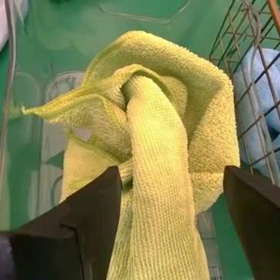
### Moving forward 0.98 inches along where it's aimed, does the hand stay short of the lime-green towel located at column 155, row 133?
yep

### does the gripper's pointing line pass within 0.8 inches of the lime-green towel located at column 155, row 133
yep

